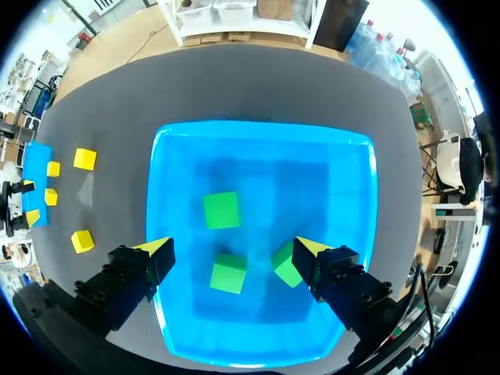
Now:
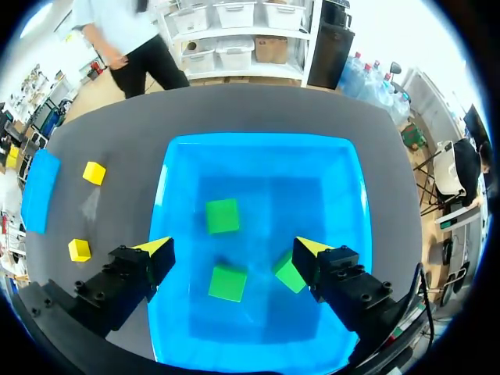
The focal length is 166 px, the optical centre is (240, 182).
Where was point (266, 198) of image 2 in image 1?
[267, 187]
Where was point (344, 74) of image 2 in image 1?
[353, 39]
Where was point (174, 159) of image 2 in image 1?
[163, 156]
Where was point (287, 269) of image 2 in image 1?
[286, 267]
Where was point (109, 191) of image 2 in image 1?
[103, 177]
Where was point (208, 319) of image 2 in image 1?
[211, 302]
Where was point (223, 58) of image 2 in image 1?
[222, 13]
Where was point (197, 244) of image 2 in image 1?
[196, 234]
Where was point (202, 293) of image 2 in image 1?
[204, 283]
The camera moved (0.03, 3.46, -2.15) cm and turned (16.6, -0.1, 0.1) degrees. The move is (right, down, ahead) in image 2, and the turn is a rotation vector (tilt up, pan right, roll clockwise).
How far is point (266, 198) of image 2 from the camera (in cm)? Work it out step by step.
Same point in image 1: (267, 187)
Lens distortion: small
Without the rotation = (267, 187) rotated by (-16.6, 0.1, -0.1) degrees = (269, 237)
Disparity in y = 237 - 198 = 39 px
Pixels from centre = 237 - 182 = 55 px
Depth = (focal length * move down - pixels from centre * move ahead) / disparity = (166 * 3.46 - 55 * (-2.15)) / 39 = (574.36 - (-118.25)) / 39 = 692.61 / 39 = 17.8 cm
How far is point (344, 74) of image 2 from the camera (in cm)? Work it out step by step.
Same point in image 1: (353, 39)
Lens distortion: too large to triangulate
Estimated depth ≈ 100.5 cm
